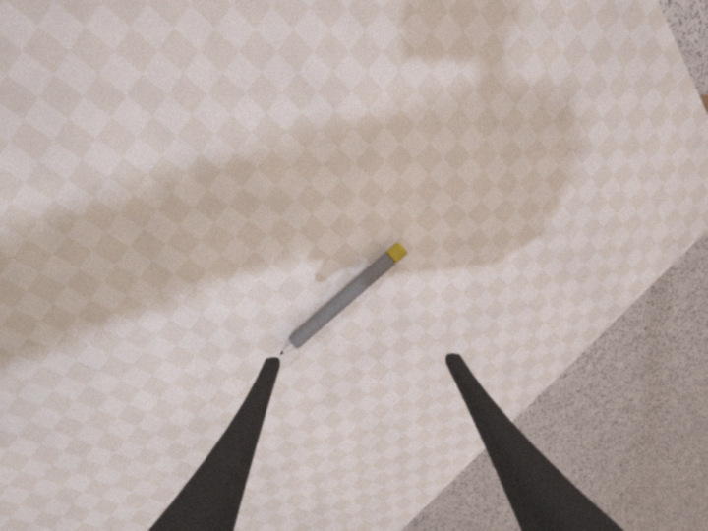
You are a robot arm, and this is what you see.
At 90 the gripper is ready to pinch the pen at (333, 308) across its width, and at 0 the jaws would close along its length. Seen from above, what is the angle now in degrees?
around 40°
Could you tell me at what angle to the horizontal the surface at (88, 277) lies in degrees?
around 0°
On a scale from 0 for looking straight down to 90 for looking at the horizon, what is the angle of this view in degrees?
around 20°
